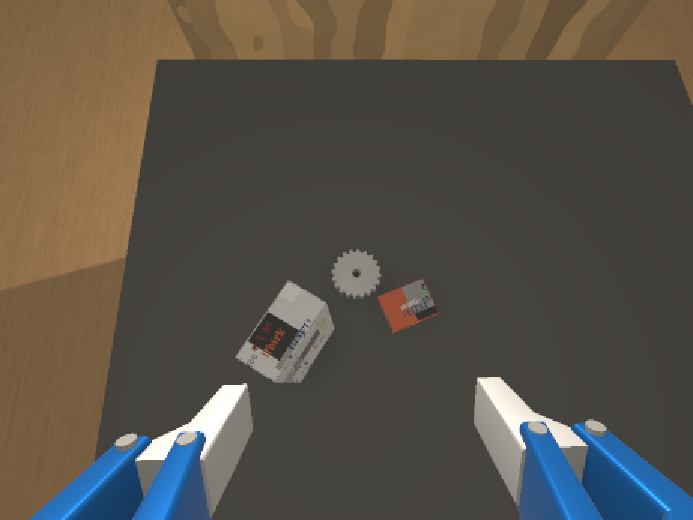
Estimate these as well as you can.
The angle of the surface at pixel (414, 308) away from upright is 90 degrees.
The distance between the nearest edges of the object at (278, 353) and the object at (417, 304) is 0.06 m.
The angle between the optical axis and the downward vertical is 20 degrees.
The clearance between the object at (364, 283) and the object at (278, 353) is 0.04 m.
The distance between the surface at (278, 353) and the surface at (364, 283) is 0.16 m.
